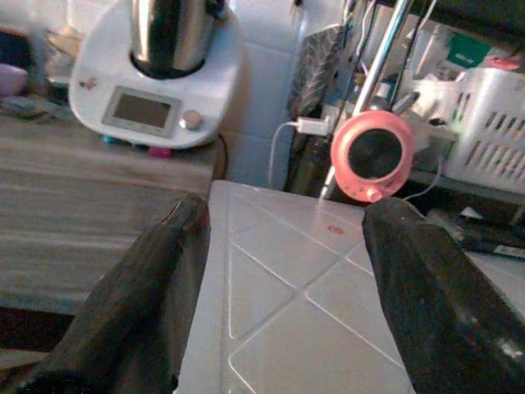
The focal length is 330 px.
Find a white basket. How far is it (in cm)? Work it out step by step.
Location: (481, 108)
Edges: (469, 70), (469, 181)
Size in the image = 181 - 70 = 111 px
True size: about 19.7 cm
Depth = focal length * true size / size in the image = 330 * 19.7 / 111 = 58.6 cm
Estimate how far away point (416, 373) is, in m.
0.071
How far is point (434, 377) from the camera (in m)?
0.064
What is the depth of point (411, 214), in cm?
8.6
